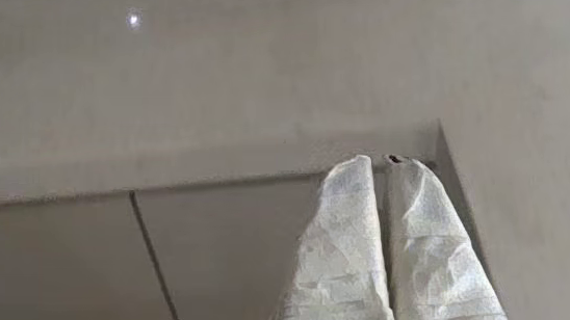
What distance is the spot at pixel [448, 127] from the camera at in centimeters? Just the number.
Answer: 45.1
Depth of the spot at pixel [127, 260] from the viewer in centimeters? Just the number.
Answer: 55.1
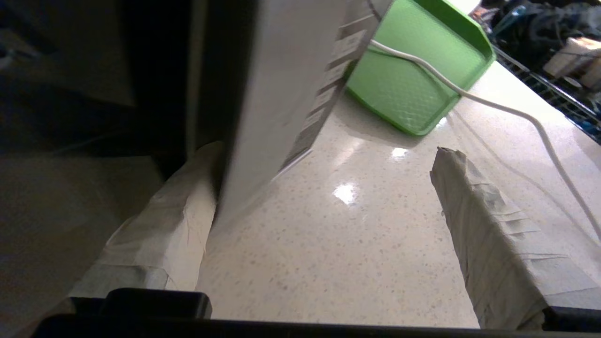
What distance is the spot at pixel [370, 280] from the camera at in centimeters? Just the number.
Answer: 24.9
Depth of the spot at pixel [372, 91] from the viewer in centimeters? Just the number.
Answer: 38.3
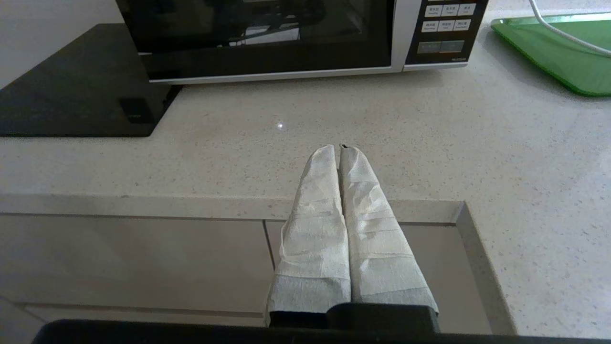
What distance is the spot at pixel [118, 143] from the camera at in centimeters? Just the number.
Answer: 39.8
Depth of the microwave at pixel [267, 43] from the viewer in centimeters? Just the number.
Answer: 43.1
